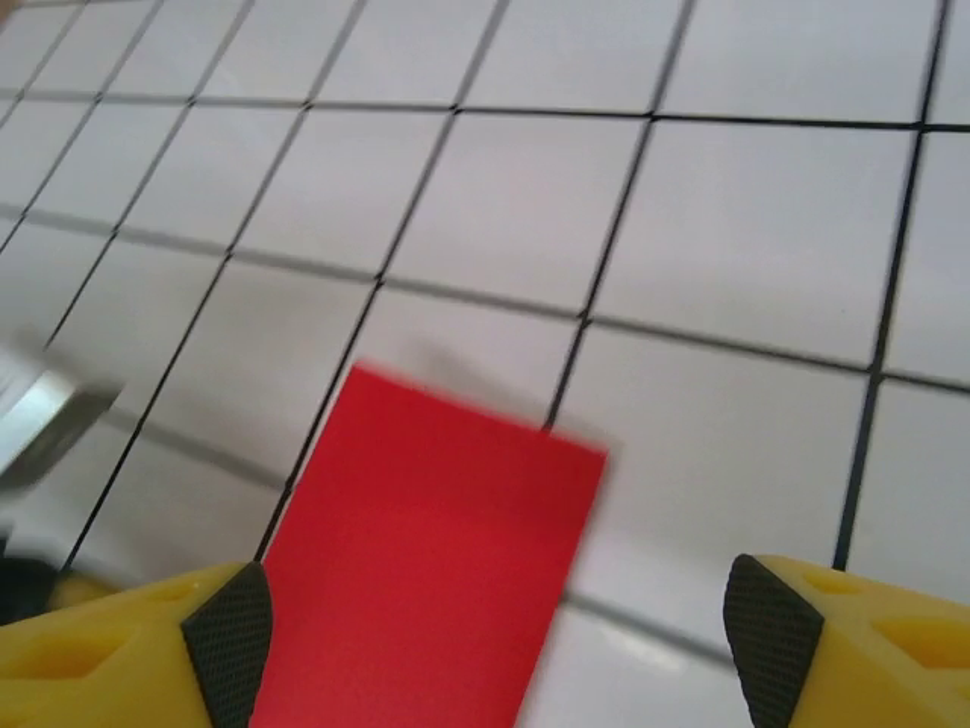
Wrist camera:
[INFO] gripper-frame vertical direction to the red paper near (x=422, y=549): down
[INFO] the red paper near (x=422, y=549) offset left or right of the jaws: left by 2.5 centimeters
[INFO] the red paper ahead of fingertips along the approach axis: 9.6 centimeters
